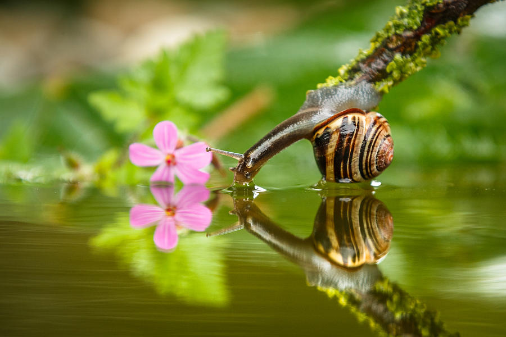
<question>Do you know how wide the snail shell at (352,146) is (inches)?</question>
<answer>Maybe 0.8 in.</answer>
